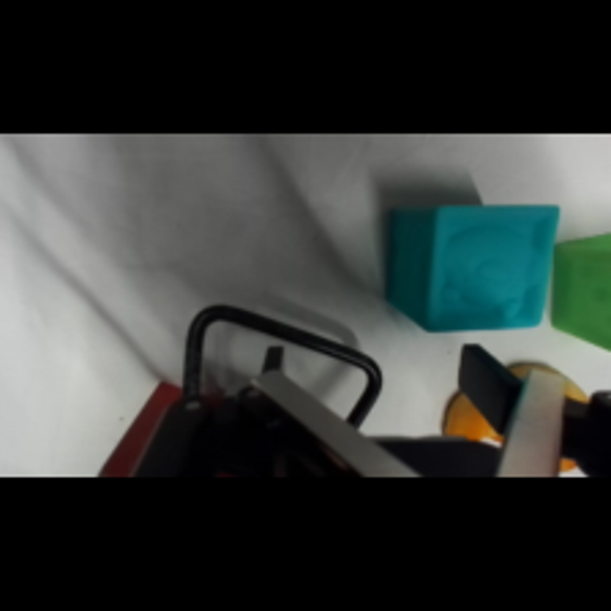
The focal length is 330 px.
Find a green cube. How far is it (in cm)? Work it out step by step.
Position in the image: (585, 279)
Endpoints: (580, 241), (580, 336)
Apparent span = 336 - 241 = 95 px
Real span ≈ 5.6 cm
Distance from the camera = focal length · real span / apparent span = 330 · 5.6 / 95 = 19.5 cm
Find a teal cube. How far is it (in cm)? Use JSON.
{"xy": [470, 263], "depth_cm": 14.6}
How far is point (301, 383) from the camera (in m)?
0.205
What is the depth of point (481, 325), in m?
0.153
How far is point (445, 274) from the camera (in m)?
0.145
